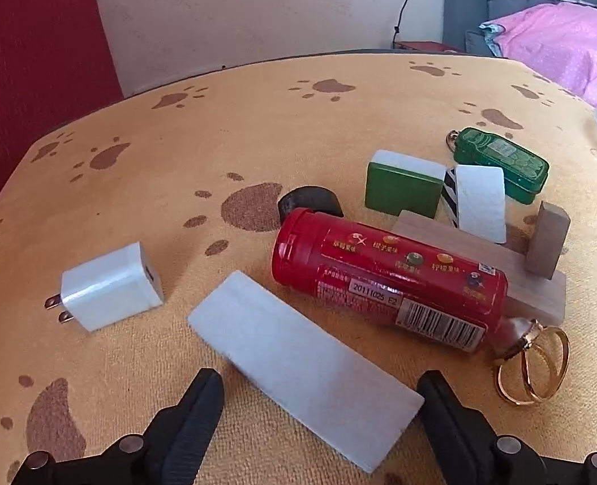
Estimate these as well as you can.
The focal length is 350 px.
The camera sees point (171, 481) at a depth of 6.6 cm.
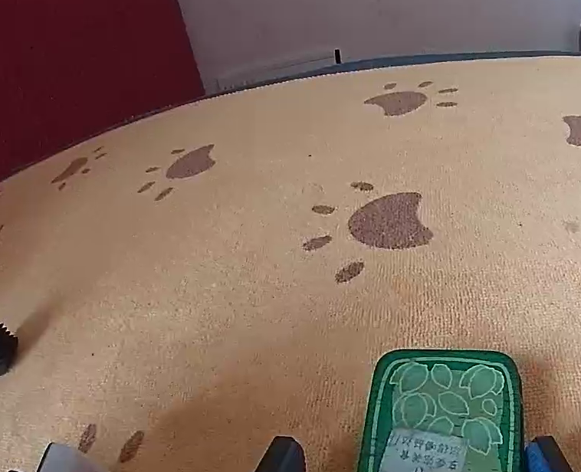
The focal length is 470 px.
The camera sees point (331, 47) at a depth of 144.4 cm.
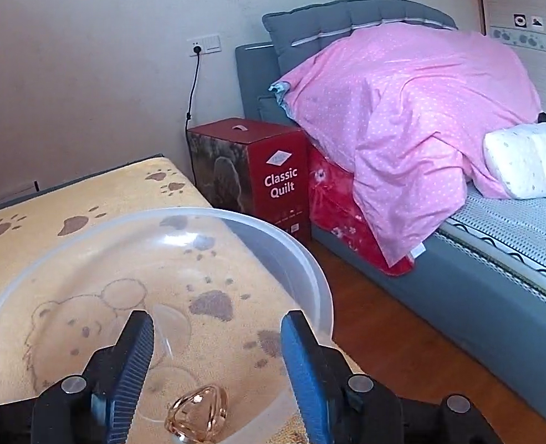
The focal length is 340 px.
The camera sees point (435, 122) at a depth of 88.6 cm.
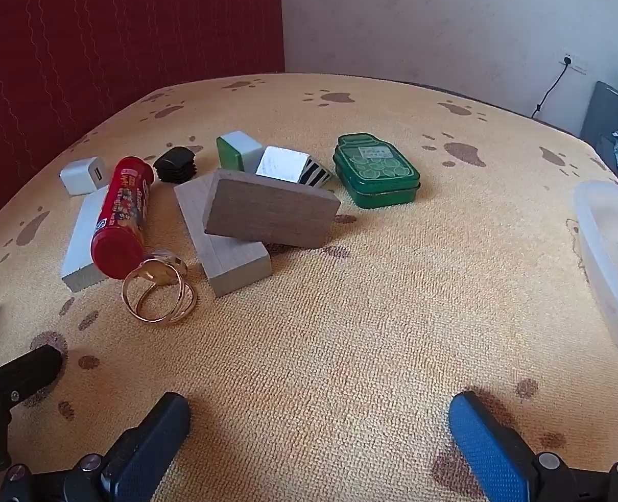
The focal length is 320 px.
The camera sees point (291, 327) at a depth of 12.9 cm.
